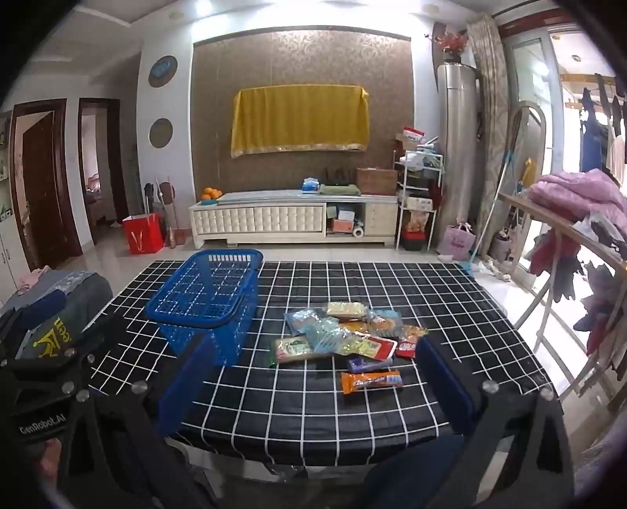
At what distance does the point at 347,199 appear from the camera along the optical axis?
1784 millimetres

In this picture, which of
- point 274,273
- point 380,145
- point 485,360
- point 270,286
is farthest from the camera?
point 380,145

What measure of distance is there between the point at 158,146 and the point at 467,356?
2.71 metres

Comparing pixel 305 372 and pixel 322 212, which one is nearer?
pixel 305 372

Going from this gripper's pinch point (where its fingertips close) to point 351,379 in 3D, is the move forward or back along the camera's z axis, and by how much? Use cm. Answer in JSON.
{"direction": "forward", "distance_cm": 21.9}

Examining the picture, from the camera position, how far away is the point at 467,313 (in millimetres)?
518

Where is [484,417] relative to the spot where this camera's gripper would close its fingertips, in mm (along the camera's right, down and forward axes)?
(55, 14, -76)

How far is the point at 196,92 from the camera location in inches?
63.25

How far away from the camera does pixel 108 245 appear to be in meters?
2.14

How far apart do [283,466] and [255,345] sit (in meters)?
0.26

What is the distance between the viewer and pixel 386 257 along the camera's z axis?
5.887ft

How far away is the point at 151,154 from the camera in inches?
71.68

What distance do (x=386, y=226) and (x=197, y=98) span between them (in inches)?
83.03

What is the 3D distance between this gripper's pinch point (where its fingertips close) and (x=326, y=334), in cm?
30.5

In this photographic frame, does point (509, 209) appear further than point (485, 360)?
Yes

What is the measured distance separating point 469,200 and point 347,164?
1.13m

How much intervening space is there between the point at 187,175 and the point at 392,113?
1.99 m

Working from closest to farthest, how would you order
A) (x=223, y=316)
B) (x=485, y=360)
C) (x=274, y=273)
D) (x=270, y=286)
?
(x=223, y=316) < (x=485, y=360) < (x=270, y=286) < (x=274, y=273)

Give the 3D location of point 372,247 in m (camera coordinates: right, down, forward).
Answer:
(0.481, -0.152, 1.956)

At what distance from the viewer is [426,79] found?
5.069 feet

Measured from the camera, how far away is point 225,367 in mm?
395

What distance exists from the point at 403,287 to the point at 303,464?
51.0 cm

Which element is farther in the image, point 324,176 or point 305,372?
point 324,176

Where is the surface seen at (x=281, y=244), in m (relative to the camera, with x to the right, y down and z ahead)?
(-0.276, -0.183, 2.005)

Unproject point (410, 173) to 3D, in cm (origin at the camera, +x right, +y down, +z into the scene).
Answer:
(74.3, -71.8, 167.1)

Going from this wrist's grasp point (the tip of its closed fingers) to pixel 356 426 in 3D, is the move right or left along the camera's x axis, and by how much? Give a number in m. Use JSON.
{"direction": "right", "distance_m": 0.059}

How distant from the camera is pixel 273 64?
152.9cm
